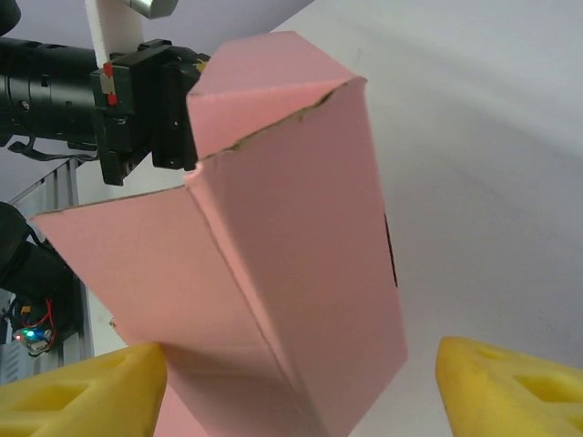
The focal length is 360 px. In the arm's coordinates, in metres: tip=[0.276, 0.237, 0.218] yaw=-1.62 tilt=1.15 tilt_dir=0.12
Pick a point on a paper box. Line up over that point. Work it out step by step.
Paper box: at (251, 268)
Going straight down, the gripper lands at: (297, 353)
Error right in the picture ≈ 0.002 m
Error up in the picture ≈ 0.008 m
Picture right, in the arm's axes = (cos(yaw), sin(yaw)) = (cos(-1.62), sin(-1.62)) = (-0.049, -0.999)
Picture up, in the arm's axes = (-sin(yaw), cos(yaw)) = (0.999, -0.049)
Move = error right × picture right + error up × picture up = 0.002 × (-0.049, -0.999) + 0.008 × (0.999, -0.049) = (0.008, -0.002) m
New position = tip + move = (0.276, 0.237) + (0.008, -0.002) = (0.284, 0.235) m
Distance to move = √(0.008² + (-0.002)²) = 0.008 m
Already lined up (within 0.02 m)? 0.008 < 0.02, so yes
